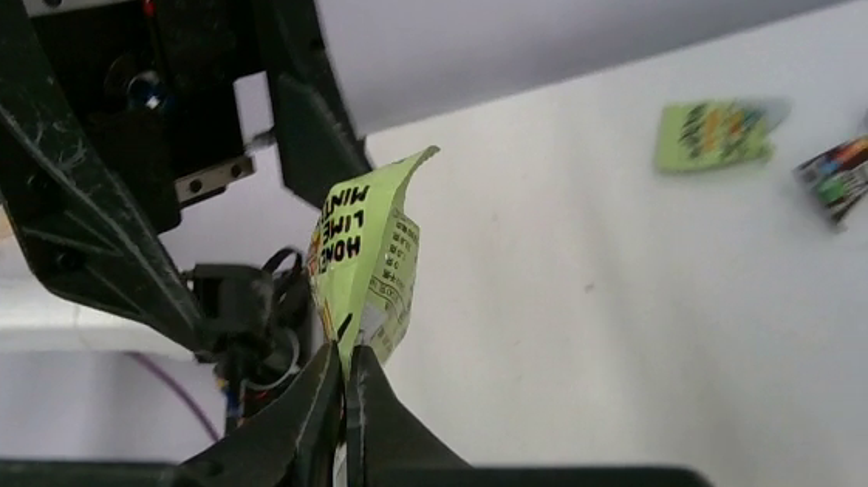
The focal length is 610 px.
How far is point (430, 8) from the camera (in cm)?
62.9
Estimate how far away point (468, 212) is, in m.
0.620
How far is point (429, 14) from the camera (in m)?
0.635
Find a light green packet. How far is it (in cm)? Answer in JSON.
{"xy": [364, 241], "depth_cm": 14.7}
